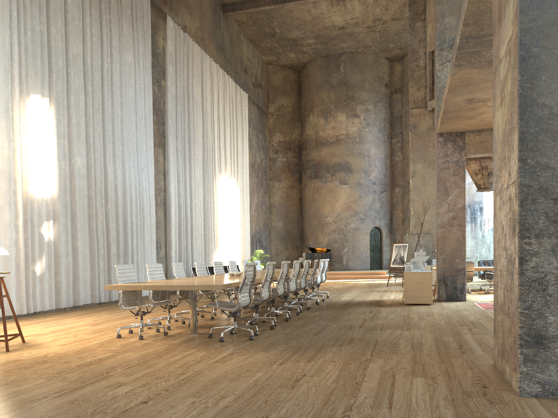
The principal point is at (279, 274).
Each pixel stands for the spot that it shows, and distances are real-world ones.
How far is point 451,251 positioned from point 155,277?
22.3ft

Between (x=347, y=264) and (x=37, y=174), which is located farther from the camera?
(x=347, y=264)

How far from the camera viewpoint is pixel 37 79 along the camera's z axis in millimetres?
9607

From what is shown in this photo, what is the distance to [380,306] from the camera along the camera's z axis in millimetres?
10172

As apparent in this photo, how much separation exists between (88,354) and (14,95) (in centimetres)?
624

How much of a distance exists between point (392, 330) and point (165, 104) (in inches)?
444

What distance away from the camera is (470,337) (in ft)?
20.5

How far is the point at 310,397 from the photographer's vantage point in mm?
3684

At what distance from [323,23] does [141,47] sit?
36.6ft

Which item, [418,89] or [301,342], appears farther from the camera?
[418,89]

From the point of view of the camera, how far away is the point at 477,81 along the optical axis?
7678mm

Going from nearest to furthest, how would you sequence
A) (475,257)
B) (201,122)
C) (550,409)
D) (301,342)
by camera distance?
(550,409)
(301,342)
(201,122)
(475,257)

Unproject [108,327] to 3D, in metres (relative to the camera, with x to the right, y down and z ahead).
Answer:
(-2.74, 0.87, 7.71)

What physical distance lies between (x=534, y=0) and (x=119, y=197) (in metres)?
10.6

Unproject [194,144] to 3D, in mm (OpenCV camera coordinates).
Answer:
(-2926, -4494, 16641)

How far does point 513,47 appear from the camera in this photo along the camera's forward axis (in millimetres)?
3702

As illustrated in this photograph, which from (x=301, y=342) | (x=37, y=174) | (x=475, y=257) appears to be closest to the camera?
(x=301, y=342)

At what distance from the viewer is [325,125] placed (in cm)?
2513

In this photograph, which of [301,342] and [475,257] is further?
[475,257]

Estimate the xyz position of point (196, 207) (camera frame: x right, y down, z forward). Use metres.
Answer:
(-2.89, -2.33, 16.75)

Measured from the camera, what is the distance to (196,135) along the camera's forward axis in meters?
16.8

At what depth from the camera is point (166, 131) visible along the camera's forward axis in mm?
14914

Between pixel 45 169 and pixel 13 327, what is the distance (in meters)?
3.62
